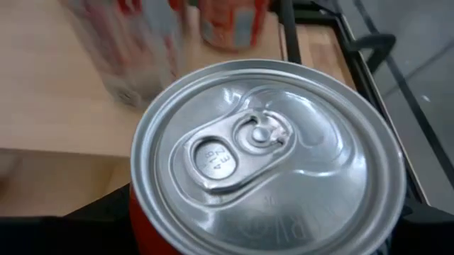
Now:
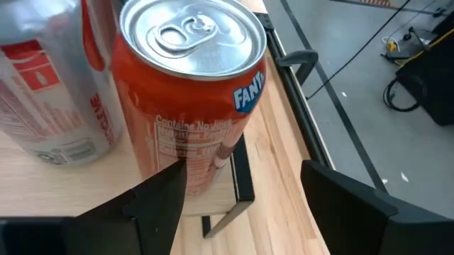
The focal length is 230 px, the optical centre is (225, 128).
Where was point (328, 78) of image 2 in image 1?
[404, 78]
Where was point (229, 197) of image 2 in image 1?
hidden
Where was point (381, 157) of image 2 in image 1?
out of view
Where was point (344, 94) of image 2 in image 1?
[426, 98]
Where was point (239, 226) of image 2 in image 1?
hidden
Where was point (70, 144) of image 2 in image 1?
[143, 81]
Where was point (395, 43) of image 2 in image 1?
out of view
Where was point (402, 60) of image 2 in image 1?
out of view
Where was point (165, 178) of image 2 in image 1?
on the gripper
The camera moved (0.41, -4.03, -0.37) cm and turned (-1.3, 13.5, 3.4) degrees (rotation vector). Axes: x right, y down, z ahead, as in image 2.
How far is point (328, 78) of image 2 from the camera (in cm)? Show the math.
Match in image 1: (404, 78)
Lens distortion: small
Without the rotation = (404, 78) rotated by (1.3, -13.5, -3.4) degrees = (327, 72)
Shift in y = 72 − 78 = -6 px, too small to triangulate
Depth ≈ 187.4 cm
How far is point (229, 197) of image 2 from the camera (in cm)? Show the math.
Match in image 1: hidden, so can't triangulate
Depth ≈ 18.3 cm
